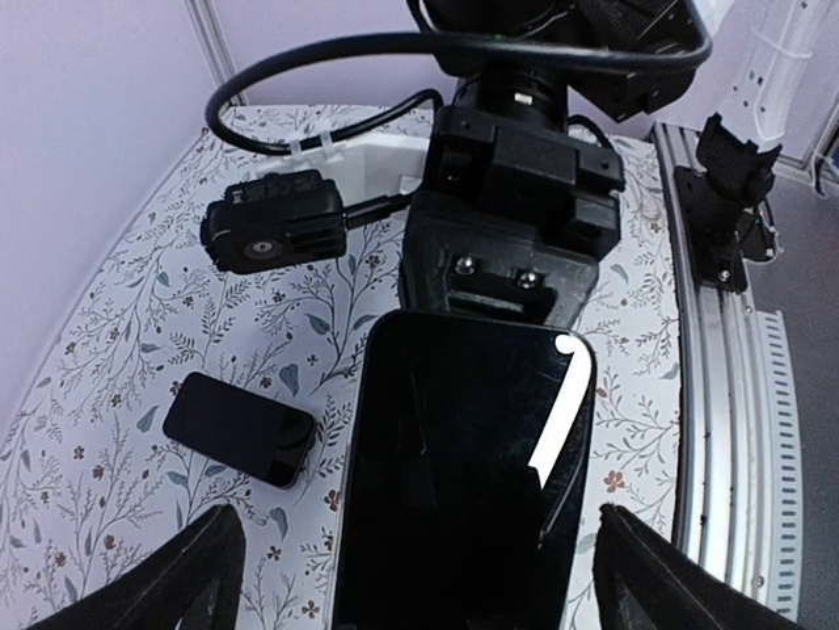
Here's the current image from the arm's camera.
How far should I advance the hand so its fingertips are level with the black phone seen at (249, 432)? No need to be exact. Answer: Estimated 22 cm.
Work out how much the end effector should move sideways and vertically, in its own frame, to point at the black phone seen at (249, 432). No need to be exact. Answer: Shift 15 cm left and 17 cm down.
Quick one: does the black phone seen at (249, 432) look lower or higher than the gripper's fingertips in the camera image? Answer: The black phone seen at (249, 432) is higher in the camera image.
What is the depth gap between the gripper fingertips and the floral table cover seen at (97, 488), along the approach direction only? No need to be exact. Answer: Estimated 17 cm.
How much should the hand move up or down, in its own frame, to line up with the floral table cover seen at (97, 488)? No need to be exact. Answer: It's 22 cm down in the gripper's frame.
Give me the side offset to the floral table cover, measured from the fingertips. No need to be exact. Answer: Around 32 cm left.
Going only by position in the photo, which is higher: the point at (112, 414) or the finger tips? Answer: In the photo, the point at (112, 414) appears higher than the finger tips.
